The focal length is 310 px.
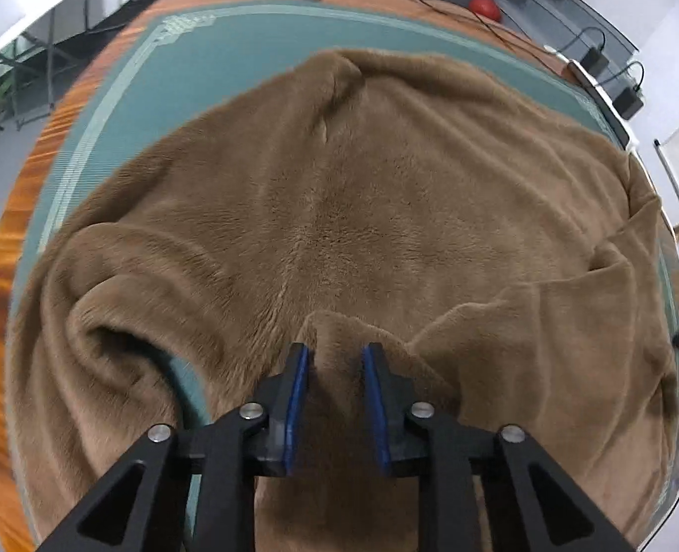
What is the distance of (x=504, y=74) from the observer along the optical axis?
0.301 m

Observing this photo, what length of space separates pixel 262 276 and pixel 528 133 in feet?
0.857

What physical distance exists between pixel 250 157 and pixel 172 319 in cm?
9.9

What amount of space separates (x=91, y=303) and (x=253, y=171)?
11.2 cm

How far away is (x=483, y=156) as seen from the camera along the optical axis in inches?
7.51

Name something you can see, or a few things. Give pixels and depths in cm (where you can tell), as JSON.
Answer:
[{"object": "brown fleece garment", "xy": [366, 195], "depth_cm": 16.9}, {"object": "sleeve", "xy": [108, 334], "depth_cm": 11.9}, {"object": "green mat", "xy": [108, 135], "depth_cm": 18.0}, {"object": "wooden table", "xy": [4, 254]}]

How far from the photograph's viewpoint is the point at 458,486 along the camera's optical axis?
0.050 m

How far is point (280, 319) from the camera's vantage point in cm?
14.0

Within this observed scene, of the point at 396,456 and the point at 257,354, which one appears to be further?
the point at 257,354

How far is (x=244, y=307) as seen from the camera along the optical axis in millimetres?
138

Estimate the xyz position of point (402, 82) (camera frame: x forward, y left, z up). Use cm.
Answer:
(19.9, -4.9, 14.9)

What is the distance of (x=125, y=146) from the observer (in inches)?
7.04

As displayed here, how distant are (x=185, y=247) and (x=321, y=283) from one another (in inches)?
2.85

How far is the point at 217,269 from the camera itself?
14.2cm

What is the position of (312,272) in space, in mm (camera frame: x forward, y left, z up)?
(150, 13, 2)

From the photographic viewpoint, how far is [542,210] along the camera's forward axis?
0.185 meters

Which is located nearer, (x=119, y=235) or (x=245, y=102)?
(x=119, y=235)

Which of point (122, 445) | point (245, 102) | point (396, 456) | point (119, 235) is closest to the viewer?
point (396, 456)
